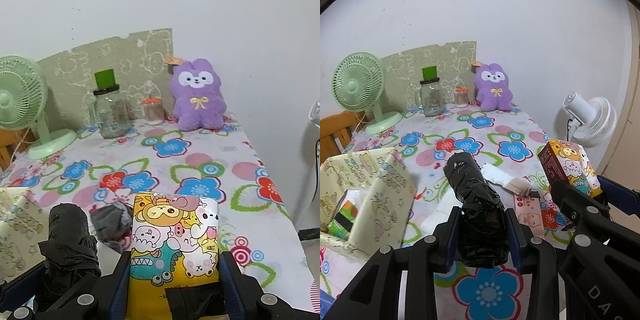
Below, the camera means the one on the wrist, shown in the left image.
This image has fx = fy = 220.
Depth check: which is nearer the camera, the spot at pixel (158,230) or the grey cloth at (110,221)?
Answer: the spot at pixel (158,230)
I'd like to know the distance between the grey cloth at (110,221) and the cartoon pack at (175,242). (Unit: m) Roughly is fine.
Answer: approx. 0.17 m
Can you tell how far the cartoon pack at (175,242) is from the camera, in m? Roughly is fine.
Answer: approx. 0.11 m
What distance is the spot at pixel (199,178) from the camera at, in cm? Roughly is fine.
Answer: approx. 38 cm
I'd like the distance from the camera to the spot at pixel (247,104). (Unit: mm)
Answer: approx. 665 mm
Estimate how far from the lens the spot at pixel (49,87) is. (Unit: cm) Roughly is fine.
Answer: approx. 68 cm
